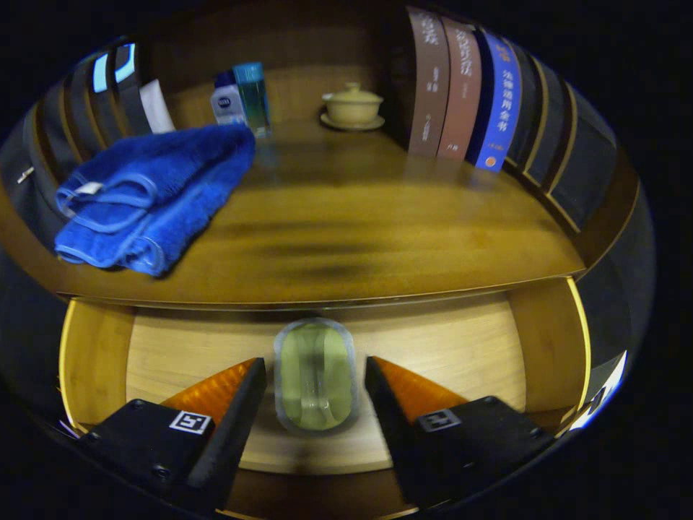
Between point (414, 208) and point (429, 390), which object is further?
point (414, 208)

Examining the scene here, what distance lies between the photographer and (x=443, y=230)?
0.157 meters

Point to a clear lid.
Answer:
(315, 375)

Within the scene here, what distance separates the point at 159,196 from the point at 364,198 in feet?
0.485

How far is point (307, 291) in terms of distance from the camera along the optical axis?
0.122 m

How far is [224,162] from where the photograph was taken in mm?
171

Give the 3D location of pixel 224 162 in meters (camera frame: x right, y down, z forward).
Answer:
(-0.104, -0.100, 0.171)

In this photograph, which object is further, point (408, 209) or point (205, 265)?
point (408, 209)

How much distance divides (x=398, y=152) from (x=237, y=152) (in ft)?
0.558

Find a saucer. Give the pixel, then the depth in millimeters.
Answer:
[350,127], 260 millimeters

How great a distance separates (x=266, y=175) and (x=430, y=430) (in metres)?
0.234

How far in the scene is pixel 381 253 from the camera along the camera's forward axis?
14.1 centimetres

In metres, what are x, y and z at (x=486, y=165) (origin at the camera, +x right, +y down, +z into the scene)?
(0.175, -0.132, 0.229)

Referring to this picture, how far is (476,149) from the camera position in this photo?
0.218 metres

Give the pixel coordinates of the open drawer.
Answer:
(98, 354)

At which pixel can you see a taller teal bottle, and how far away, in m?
[253, 97], 0.215 m

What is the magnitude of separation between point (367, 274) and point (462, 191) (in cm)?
14.2

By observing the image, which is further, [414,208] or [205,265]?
[414,208]

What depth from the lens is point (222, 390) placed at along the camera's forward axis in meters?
0.086

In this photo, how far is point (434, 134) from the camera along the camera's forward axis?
0.702 ft

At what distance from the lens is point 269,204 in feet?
0.551

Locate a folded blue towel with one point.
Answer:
(152, 192)

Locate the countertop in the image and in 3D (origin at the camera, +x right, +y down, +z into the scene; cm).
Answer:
(369, 238), at (1.5, -1.5, 14.8)
